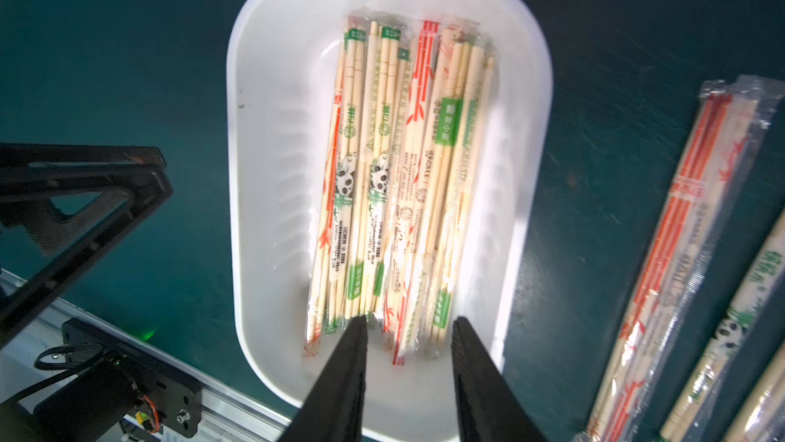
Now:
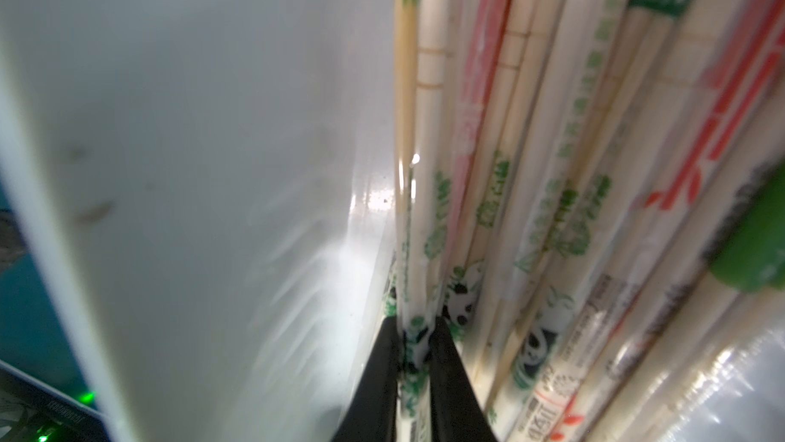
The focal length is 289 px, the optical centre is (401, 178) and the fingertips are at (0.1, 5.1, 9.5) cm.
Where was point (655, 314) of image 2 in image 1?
[425, 165]
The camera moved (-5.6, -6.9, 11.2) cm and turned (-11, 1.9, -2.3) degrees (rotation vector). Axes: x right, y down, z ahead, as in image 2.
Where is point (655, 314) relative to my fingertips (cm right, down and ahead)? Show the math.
Match in image 1: (425, 165)
Lens distortion: small
Corrected for the turn = (425, 165) rotated by (11, -1.9, 2.3) degrees = (418, 109)
Shift in x = 418 - 655 = -237 px
Pixels from centre = 418 - 401 = 17 px
Depth = (focal length · move right - pixels from centre · move ahead) / shift = (289 · (-5.6) - 17 · 11.2) / (-237) = (-1618.4 - 190.4) / (-237) = -1808.8 / (-237) = 7.6 cm
Right of the camera ≈ 6.7 cm
Down from the camera ≈ 3.4 cm
From the fingertips = (right, down, depth) - fingertips = (6.7, 3.4, 7.6) - (0.1, 5.1, 9.5) = (6.6, -1.7, -1.9) cm
Would the fingertips close on that exact spot? no
